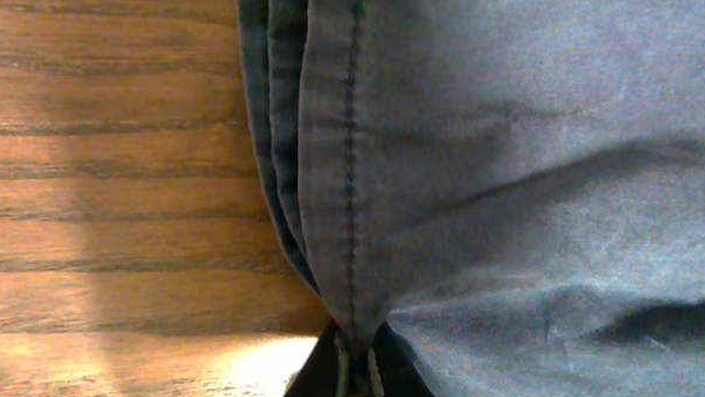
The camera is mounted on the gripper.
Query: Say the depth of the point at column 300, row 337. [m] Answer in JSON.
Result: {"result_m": 0.099}
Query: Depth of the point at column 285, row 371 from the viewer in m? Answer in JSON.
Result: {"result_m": 0.100}
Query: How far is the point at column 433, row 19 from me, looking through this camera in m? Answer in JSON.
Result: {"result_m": 0.085}
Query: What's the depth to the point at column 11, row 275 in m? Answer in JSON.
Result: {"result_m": 0.082}
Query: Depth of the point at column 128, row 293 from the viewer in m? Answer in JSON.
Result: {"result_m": 0.088}
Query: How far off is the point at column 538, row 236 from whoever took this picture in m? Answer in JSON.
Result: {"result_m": 0.104}
